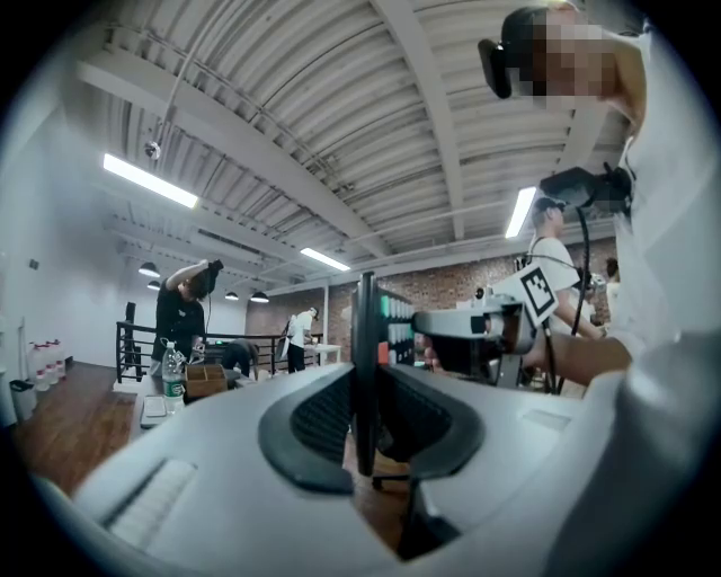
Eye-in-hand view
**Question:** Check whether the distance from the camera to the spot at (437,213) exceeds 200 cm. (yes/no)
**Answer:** yes

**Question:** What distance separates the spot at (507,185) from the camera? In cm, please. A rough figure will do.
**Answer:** about 184 cm

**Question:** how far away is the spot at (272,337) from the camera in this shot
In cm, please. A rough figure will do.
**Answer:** about 328 cm

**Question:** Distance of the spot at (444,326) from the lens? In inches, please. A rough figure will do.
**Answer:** about 6 in

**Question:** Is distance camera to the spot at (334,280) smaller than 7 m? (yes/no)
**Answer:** yes

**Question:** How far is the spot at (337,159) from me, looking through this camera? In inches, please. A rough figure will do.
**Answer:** about 67 in

